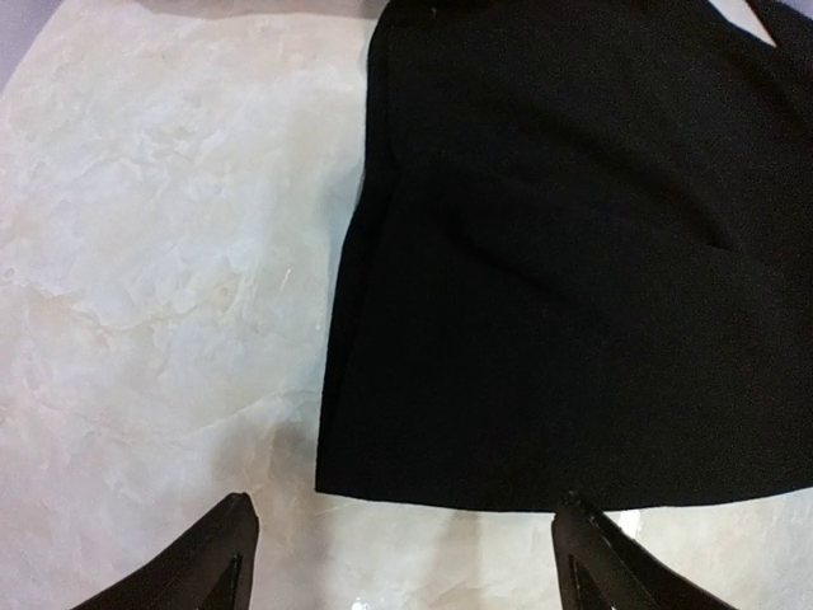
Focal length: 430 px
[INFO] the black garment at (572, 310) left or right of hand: Right
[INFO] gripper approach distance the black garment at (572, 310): 3in
